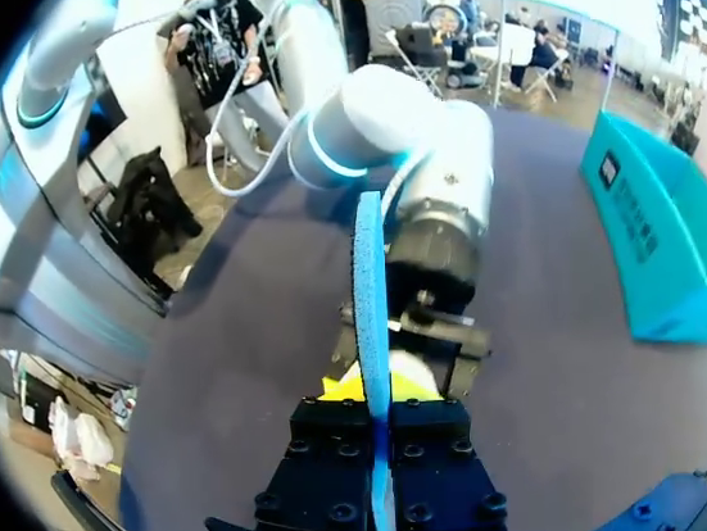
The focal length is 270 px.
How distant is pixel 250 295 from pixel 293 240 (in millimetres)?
97

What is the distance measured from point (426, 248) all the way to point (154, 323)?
0.76 meters

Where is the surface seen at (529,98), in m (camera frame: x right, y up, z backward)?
(2.042, 2.069, -2.278)

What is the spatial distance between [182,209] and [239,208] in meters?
1.52

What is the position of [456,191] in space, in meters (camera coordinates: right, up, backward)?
(0.091, 0.067, -0.224)

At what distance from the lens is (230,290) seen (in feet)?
1.12

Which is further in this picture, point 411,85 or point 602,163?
point 602,163

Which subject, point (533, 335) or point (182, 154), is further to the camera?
point (182, 154)

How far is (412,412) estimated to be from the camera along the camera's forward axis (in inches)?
3.00

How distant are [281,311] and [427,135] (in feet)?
0.83

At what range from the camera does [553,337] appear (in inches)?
8.91

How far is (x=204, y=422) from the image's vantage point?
0.24 m

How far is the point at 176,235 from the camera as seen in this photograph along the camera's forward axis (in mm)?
1628

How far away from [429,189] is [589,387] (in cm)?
27.4

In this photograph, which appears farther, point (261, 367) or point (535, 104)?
point (535, 104)

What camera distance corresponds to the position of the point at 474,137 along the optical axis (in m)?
0.25

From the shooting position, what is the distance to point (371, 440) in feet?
0.25

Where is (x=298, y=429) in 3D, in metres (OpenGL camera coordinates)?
(-0.019, -0.052, -0.074)

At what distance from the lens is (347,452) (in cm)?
6.6

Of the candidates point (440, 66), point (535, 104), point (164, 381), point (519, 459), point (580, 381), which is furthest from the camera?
point (535, 104)

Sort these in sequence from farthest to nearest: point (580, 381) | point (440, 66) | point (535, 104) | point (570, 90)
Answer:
point (570, 90)
point (535, 104)
point (440, 66)
point (580, 381)

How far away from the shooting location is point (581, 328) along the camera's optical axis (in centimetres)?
22.1

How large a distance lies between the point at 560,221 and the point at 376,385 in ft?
1.28
